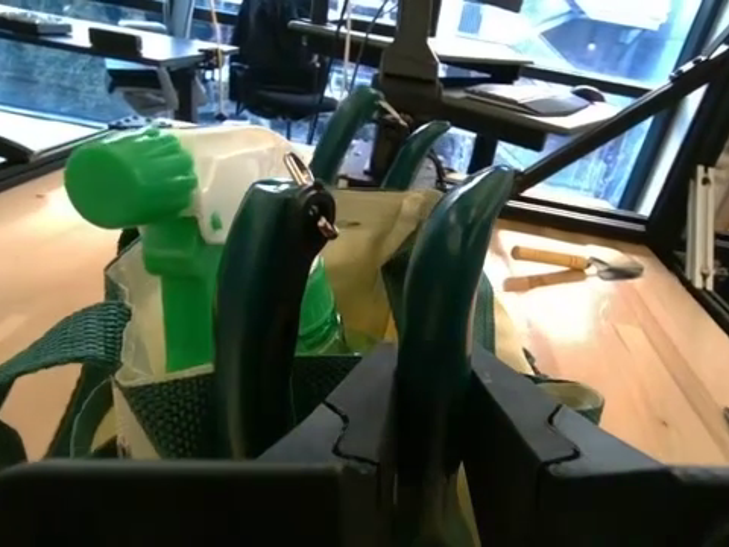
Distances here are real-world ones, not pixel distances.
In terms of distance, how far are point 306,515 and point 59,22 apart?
7.921 feet

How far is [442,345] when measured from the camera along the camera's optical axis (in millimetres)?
83

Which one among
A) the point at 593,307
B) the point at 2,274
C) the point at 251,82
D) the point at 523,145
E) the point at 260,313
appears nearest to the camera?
the point at 260,313

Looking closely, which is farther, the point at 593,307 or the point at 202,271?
the point at 593,307

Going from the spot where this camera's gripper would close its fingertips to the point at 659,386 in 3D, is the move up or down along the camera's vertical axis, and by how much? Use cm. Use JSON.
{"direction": "down", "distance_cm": 6.6}

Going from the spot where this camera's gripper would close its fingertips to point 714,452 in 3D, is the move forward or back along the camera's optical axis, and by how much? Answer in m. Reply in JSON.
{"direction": "forward", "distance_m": 0.202}

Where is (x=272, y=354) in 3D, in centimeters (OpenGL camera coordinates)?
(-1.7, -1.5, -9.3)

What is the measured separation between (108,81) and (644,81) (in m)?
3.170

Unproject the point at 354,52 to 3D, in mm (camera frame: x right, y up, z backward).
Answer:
(-24, 536, -1197)

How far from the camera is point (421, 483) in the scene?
0.283 feet

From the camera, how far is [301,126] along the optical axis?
9.676ft

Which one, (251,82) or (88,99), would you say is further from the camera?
(88,99)

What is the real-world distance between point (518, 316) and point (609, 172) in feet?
11.232

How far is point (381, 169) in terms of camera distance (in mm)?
619

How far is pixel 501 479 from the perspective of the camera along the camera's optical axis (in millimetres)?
71

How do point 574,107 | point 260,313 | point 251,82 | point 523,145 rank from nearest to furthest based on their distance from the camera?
point 260,313
point 523,145
point 574,107
point 251,82

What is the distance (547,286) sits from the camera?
0.487m

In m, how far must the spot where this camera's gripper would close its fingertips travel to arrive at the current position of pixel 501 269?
0.419

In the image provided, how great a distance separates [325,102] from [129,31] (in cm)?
119.8

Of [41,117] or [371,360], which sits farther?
[41,117]

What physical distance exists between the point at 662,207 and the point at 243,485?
698mm

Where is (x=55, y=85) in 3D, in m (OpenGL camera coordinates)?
(-1.999, 1.213, -3.221)

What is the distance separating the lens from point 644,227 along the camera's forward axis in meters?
0.635

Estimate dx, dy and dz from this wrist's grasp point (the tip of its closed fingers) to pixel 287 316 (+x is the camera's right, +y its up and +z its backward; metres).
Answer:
(-0.028, 0.012, 0.016)

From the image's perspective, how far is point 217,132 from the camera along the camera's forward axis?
129 mm

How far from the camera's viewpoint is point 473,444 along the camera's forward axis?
84mm

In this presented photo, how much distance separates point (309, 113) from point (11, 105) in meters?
2.129
